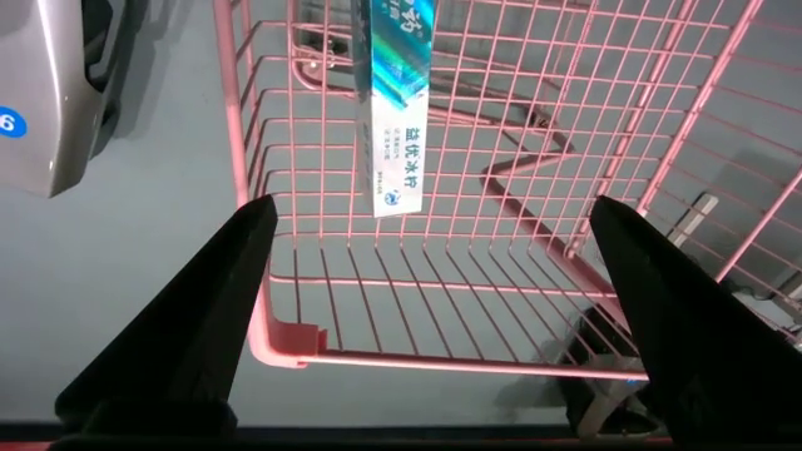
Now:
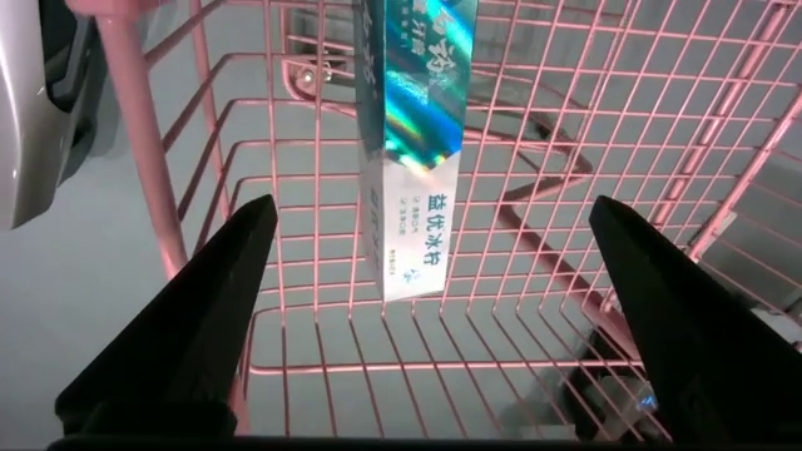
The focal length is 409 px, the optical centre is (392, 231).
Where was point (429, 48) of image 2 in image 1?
[402, 14]
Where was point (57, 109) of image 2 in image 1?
[92, 89]
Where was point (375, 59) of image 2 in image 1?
[365, 22]
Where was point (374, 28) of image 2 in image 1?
[363, 1]
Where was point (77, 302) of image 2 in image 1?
[97, 277]
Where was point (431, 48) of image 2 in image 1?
[404, 14]
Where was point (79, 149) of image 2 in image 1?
[105, 130]
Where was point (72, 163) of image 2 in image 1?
[99, 141]
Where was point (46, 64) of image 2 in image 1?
[86, 49]
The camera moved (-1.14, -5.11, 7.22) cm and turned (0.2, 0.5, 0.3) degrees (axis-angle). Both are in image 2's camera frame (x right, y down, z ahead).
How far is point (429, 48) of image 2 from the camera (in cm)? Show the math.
In image 1: (402, 14)
Lens distortion: small
With the camera's turn undone = (402, 14) rotated by (-0.2, -0.5, -0.3) degrees = (397, 16)
Shift in x = 397 - 429 = -32 px
Pixels from centre = 397 - 392 = 5 px
Depth = (focal length * move right - pixels from centre * move ahead) / shift = (409 * (-1.14) - 5 * 7.22) / (-32) = (-466.26 - 36.1) / (-32) = -502.36 / (-32) = 15.7 cm
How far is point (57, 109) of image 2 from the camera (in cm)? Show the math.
In image 1: (92, 89)
Lens distortion: small
With the camera's turn undone = (92, 89) rotated by (-0.2, -0.5, -0.3) degrees = (86, 91)
Shift in x = 86 - 57 = 29 px
Pixels from centre = 86 - 392 = -306 px
Depth = (focal length * move right - pixels from centre * move ahead) / shift = (409 * (-1.14) - (-306) * 7.22) / 29 = (-466.26 - (-2209.32)) / 29 = 1743.06 / 29 = 60.1 cm
